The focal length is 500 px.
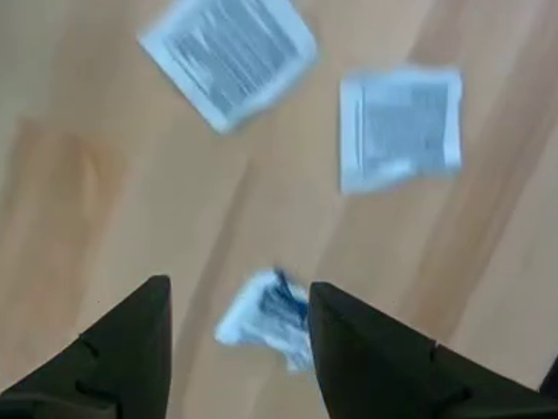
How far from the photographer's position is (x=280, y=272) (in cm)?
21.9

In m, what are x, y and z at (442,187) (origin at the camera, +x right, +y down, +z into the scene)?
(0.070, -0.010, 0.230)

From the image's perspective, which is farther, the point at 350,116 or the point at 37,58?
the point at 350,116

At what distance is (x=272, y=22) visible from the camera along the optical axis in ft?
0.625

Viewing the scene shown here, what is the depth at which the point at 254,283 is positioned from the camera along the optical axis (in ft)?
0.710

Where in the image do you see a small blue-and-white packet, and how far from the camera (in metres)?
(266, 320), 0.222 metres

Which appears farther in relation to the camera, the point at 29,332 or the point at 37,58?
the point at 29,332

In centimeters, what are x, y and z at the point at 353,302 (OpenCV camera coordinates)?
(1.4, 1.8, 9.7)

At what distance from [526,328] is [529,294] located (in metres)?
0.018

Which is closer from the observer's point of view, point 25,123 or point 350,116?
point 25,123

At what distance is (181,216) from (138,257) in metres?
0.025

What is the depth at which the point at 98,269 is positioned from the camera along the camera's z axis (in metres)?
0.195

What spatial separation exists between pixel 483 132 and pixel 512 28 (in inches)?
1.69

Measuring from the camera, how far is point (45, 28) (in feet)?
0.549

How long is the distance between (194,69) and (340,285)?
11.3 centimetres

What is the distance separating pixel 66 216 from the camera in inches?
7.33

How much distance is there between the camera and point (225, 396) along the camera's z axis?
0.747 feet

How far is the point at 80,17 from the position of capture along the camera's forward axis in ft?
0.557
